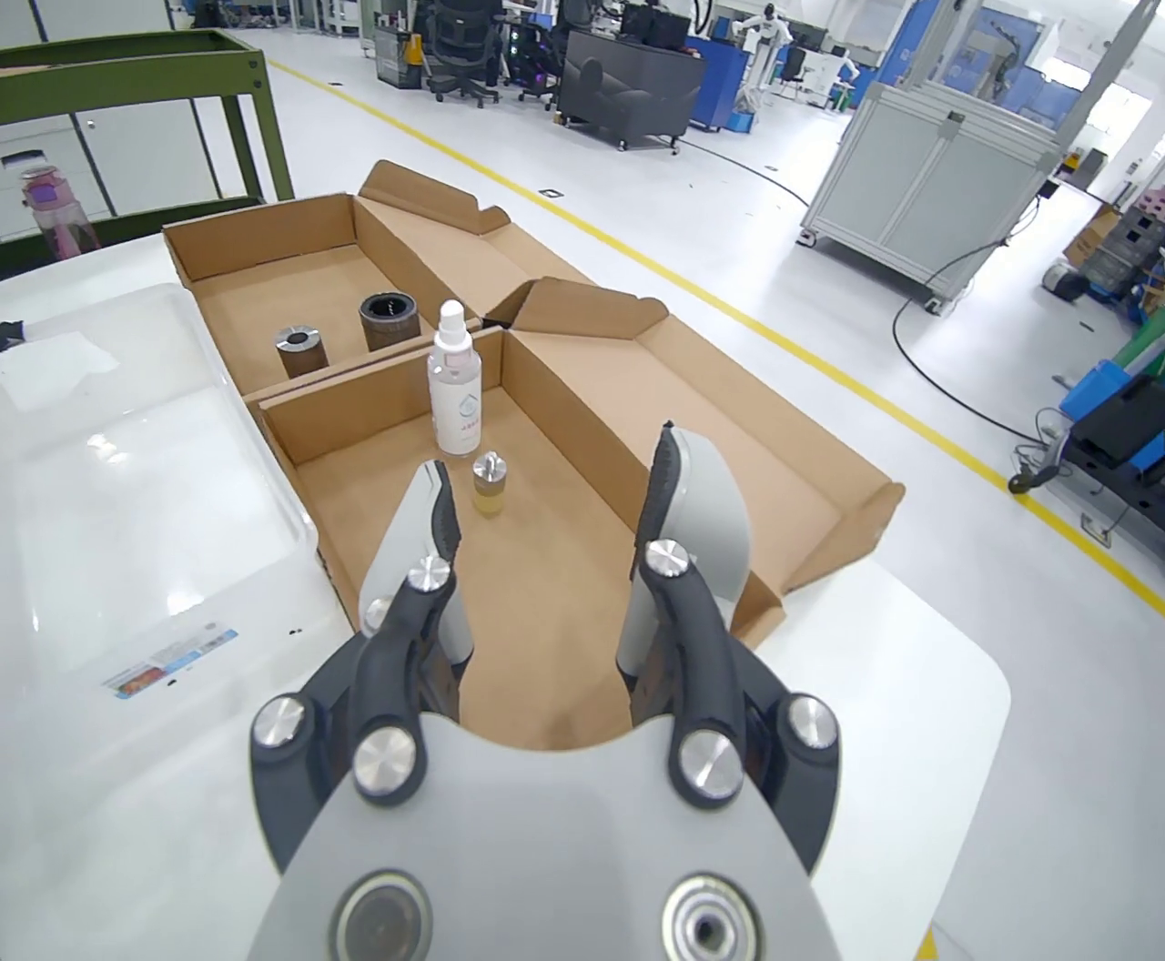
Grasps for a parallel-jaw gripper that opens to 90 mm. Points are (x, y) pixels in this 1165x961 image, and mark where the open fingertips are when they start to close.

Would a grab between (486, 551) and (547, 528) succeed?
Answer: No

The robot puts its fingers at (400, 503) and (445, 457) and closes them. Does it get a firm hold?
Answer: No

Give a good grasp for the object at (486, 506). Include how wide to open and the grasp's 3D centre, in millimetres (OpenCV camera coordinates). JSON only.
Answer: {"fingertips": [[461, 489], [517, 489]], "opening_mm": 44, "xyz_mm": [-67, 21, 353]}

